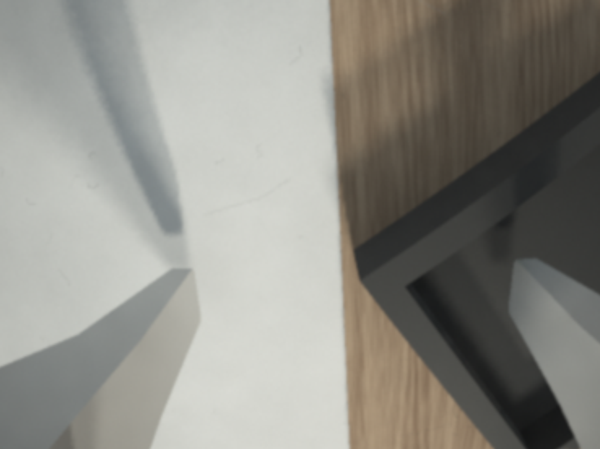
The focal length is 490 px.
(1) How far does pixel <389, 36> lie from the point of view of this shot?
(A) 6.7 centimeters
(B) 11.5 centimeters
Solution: B
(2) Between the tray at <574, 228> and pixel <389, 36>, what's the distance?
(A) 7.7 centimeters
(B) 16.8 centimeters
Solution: A
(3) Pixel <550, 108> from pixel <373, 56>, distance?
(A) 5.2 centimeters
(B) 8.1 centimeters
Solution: A
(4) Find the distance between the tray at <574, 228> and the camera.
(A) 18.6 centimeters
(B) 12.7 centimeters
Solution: B
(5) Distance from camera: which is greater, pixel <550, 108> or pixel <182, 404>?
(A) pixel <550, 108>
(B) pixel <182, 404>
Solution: B
